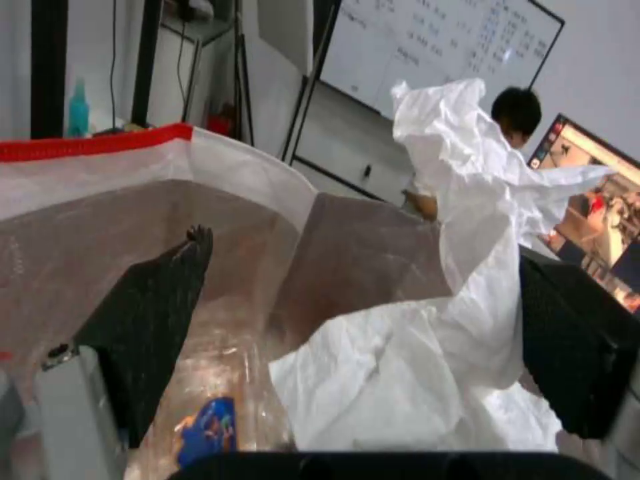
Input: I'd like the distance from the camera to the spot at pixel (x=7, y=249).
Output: It's roughly 0.14 m from the lens.
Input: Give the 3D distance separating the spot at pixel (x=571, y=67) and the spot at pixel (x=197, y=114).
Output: That's roughly 2.79 m.
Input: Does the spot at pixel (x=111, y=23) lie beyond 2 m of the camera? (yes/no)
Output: No
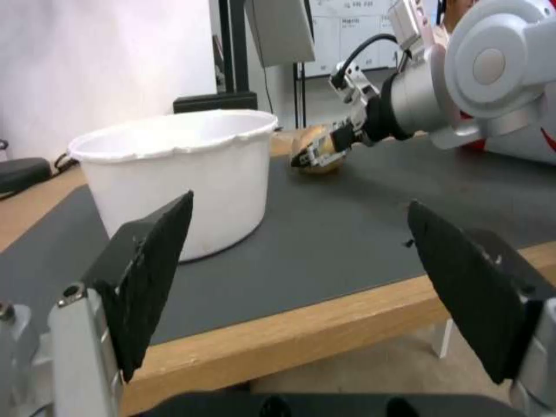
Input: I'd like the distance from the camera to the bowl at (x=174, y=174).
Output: It's roughly 0.24 m from the lens.
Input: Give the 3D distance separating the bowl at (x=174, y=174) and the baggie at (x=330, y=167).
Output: That's roughly 0.29 m.
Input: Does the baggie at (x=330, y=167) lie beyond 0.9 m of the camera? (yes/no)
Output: No
